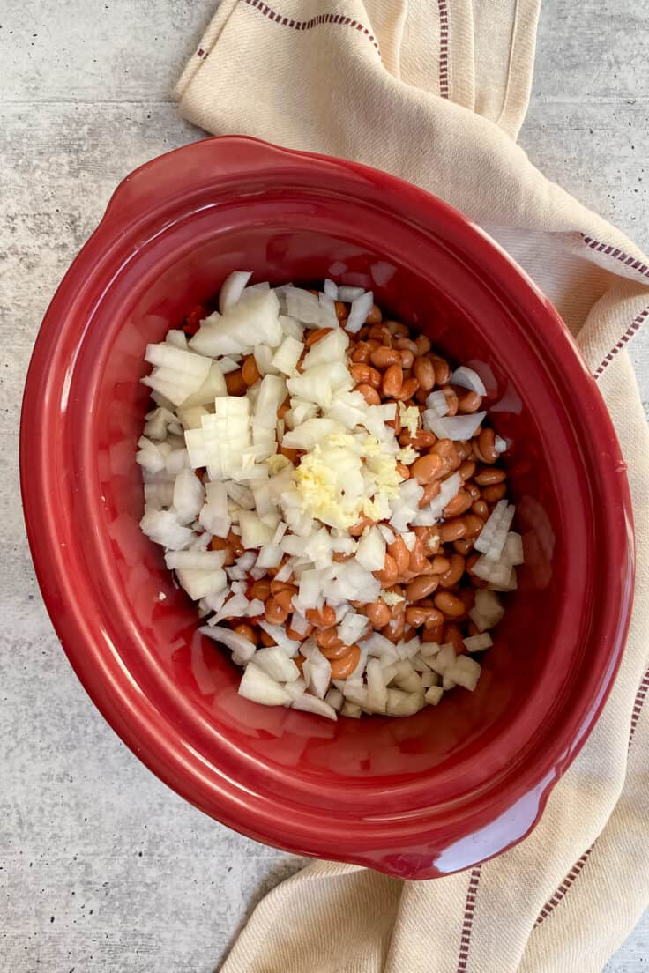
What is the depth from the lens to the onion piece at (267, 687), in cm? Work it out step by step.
Opposite edges: (244, 670), (289, 704)
Real size across the view: about 2.6 cm
Size in pixels = sqrt((289 - 244)^2 + (704 - 670)^2) = 56 px
Focal length: about 950 px
Distance = focal length * real size / size in pixels = 950 * 2.6 / 56 = 44.1 cm
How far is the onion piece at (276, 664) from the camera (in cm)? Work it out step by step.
Opposite edges: (259, 649), (295, 681)
Real size across the view: about 2.2 cm
Size in pixels = sqrt((295 - 259)^2 + (681 - 649)^2) = 48 px
Distance = focal length * real size / size in pixels = 950 * 2.2 / 48 = 43.5 cm
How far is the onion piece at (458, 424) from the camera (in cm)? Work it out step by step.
Opposite edges: (424, 424), (481, 426)
Real size across the view: about 2.6 cm
Size in pixels = sqrt((481 - 424)^2 + (426 - 424)^2) = 57 px
Distance = focal length * real size / size in pixels = 950 * 2.6 / 57 = 43.3 cm
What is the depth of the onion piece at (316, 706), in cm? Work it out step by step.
Opposite edges: (290, 704), (337, 718)
Real size across the view: about 2.3 cm
Size in pixels = sqrt((337 - 290)^2 + (718 - 704)^2) = 49 px
Distance = focal length * real size / size in pixels = 950 * 2.3 / 49 = 44.6 cm
